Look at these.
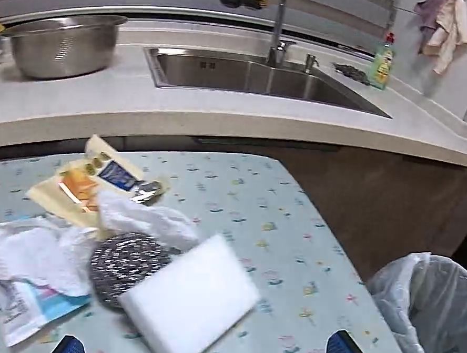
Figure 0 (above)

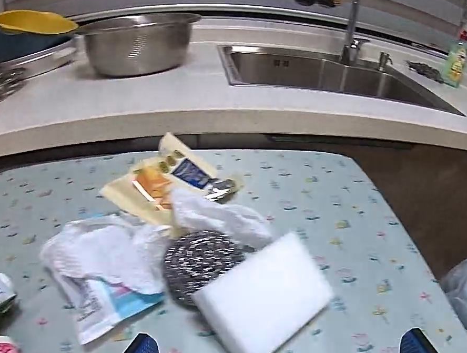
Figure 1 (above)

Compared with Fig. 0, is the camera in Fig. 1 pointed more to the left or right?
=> Left
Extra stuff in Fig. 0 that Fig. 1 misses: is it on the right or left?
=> Right
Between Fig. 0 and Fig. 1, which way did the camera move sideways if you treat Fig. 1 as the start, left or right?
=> Right
